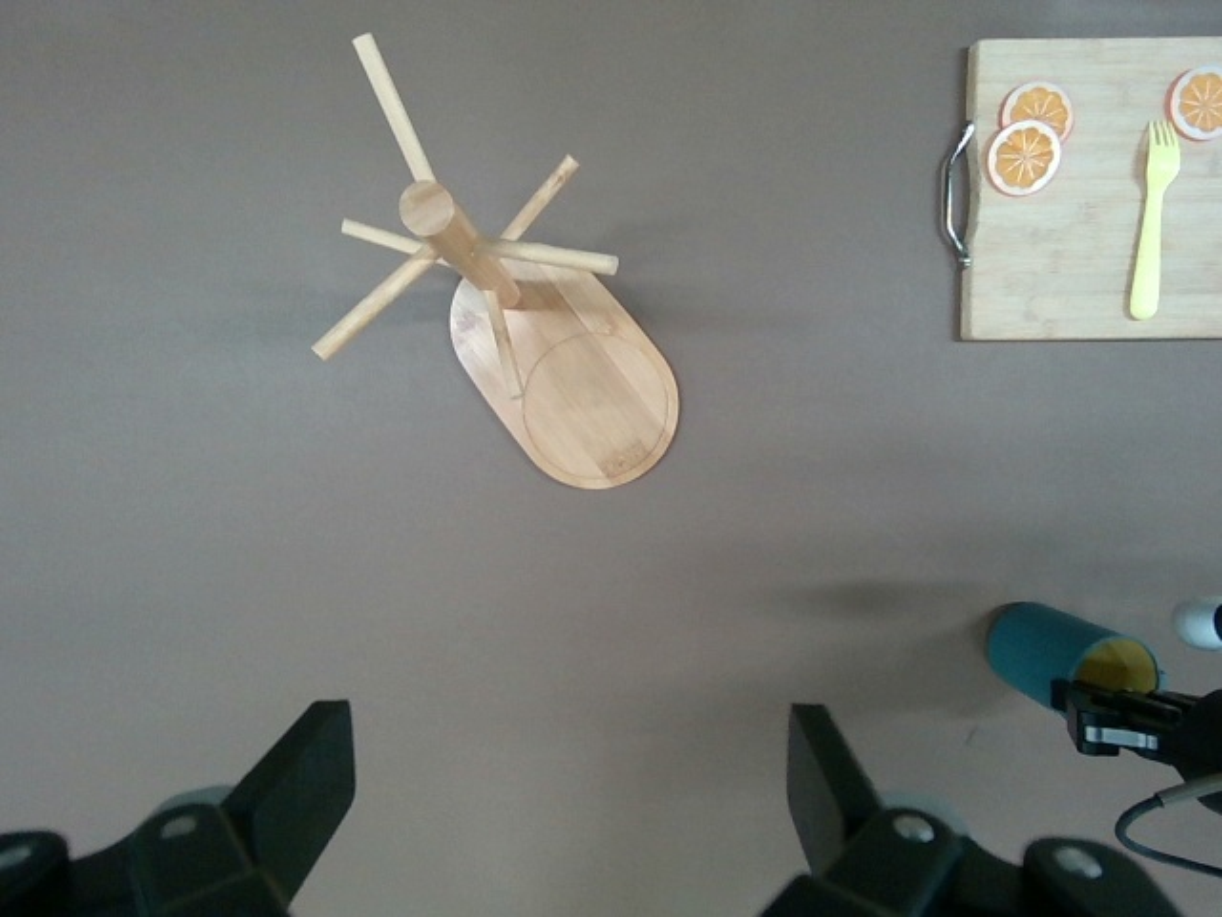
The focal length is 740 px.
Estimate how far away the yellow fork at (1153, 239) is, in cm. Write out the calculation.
Physical size ~ 15.8 cm
Edges: (1145, 320), (1166, 123)
Apparent size = sqrt((1166 - 1145)**2 + (320 - 123)**2) = 198 px
Distance = focal length * physical size / apparent size = 740 * 15.8 / 198 = 59.1 cm
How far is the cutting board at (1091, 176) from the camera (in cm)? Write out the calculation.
Physical size ~ 23.7 cm
Edges: (1091, 41), (1091, 339)
Apparent size = 339 - 41 = 298 px
Distance = focal length * physical size / apparent size = 740 * 23.7 / 298 = 58.9 cm
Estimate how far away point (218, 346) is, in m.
0.610
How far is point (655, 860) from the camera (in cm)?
66.4
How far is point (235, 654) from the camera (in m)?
0.635
